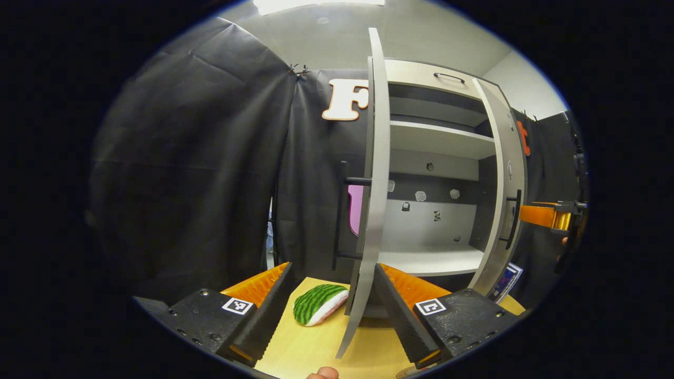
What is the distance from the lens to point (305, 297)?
0.483 meters

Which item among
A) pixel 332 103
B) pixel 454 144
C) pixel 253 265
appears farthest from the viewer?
pixel 332 103

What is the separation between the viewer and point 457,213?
562 millimetres

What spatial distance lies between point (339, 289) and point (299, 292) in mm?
231

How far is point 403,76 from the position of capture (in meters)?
0.367

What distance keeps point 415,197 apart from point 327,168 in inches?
15.74

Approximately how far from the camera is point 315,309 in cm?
43.0

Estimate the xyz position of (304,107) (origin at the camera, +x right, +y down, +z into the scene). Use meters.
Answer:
(-0.162, -0.490, 0.752)

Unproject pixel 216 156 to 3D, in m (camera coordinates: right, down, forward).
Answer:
(-0.353, -0.120, 0.393)

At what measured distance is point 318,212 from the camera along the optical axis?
741 mm

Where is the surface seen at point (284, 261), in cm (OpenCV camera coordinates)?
(-24.0, 36.6, 69.7)

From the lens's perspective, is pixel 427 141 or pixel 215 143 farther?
pixel 427 141

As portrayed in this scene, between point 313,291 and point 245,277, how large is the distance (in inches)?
10.79

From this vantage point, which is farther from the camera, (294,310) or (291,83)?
(291,83)

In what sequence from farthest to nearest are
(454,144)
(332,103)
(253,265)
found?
(332,103), (253,265), (454,144)

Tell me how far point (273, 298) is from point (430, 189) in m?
0.672

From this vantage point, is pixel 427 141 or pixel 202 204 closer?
pixel 202 204

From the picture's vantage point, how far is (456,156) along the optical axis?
0.566m

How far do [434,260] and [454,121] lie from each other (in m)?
0.633

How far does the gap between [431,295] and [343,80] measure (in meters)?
0.981

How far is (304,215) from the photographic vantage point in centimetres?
73.8

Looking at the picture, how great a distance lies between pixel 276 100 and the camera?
0.611m

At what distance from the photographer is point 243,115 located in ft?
1.479
